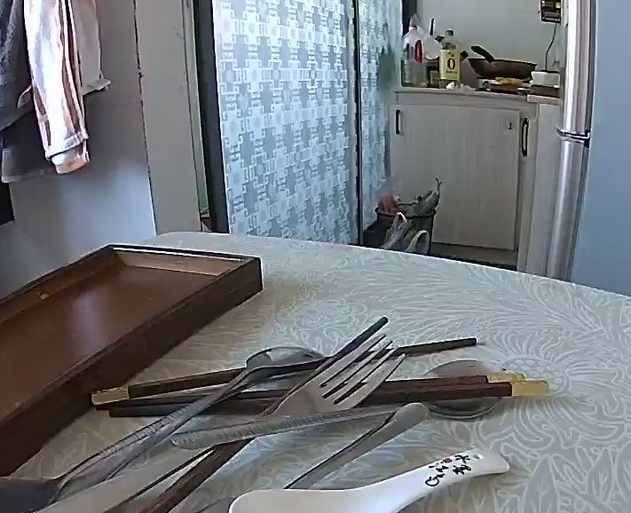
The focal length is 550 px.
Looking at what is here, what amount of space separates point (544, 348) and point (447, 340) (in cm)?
7.0

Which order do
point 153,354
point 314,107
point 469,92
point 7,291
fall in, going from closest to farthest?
point 153,354 < point 7,291 < point 314,107 < point 469,92

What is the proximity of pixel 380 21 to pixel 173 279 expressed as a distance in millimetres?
1942

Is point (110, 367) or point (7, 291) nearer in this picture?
point (110, 367)

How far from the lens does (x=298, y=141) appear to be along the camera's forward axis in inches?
59.10

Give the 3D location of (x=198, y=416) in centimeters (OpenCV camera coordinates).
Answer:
(-6.3, 8.3, 27.6)

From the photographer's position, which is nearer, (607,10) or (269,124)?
(607,10)

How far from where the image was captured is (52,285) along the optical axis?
0.454 metres

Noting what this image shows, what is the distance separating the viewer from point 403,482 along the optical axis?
210 millimetres

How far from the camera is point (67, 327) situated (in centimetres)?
38.5

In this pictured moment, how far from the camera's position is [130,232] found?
36.86 inches

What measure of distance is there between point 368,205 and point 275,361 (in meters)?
1.847

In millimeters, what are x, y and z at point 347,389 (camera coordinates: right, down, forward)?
(16, 67, 272)

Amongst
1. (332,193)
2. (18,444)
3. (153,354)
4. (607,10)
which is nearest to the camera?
(18,444)

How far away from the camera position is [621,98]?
76.5cm

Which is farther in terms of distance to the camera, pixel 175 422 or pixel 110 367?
pixel 110 367

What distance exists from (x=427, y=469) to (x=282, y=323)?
19.4 cm

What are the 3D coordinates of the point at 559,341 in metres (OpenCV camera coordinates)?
(0.172, 0.053, 0.354)

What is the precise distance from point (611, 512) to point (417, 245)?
1.723m

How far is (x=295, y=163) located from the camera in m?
1.500

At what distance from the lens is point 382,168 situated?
7.334 ft

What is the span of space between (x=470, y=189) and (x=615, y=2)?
1.477 meters

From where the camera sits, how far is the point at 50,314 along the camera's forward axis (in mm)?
412
